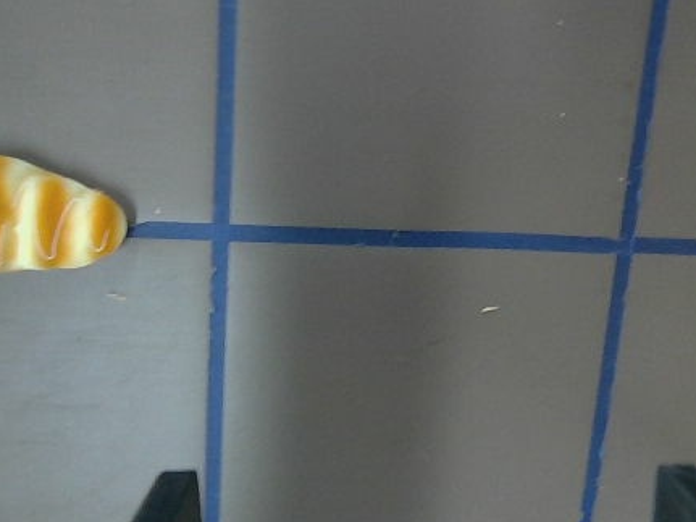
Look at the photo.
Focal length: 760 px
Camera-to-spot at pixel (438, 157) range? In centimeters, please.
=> 42.7
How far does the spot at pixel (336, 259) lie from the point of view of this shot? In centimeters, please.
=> 43.4
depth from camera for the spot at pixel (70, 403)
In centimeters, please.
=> 43.9
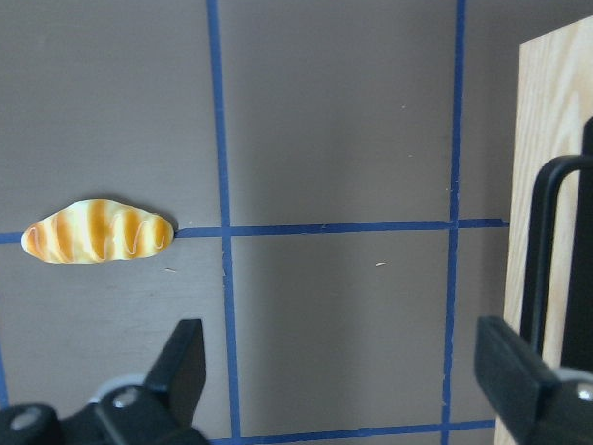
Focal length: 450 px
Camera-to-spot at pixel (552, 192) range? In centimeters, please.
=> 21.1
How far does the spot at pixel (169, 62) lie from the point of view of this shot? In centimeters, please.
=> 42.3
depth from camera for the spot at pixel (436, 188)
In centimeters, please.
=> 46.1
